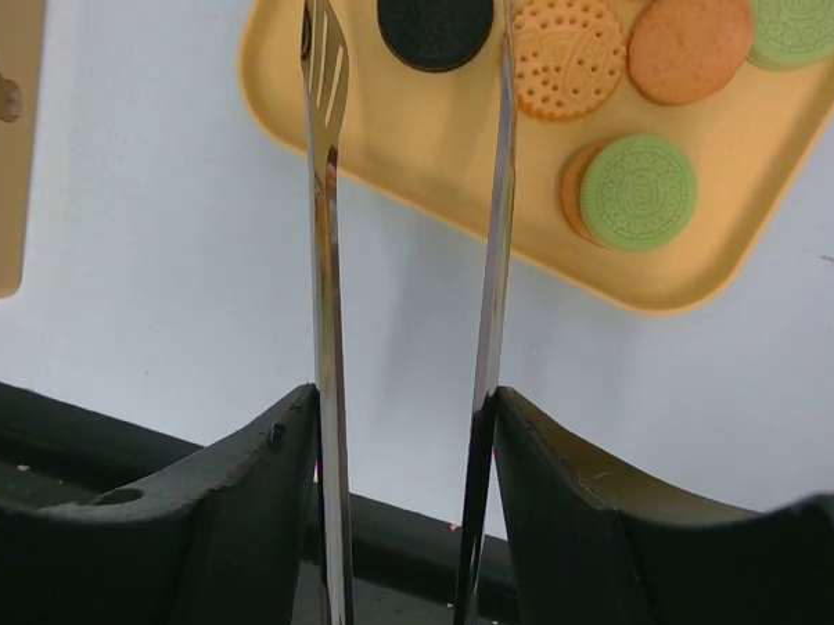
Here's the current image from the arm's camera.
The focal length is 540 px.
Input: Which way would you flick the black cookie at 435,35, right or left from the camera's view, to shrink its gap to the orange cookie at 567,40?
Output: Right.
Input: If the green cookie at 639,193 were pushed a little toward the right edge of the frame, would it get farther from the centre?
Output: Yes.
Input: Suppose the image were accidentally flipped horizontally. Would the orange cookie at 567,40 then show up to the left or right of the black cookie at 435,35?
Output: Left.
Input: Which is nearer to bumping into the bottom border of the picture: the black cookie at 435,35 or the green cookie at 639,193?
Output: The green cookie.
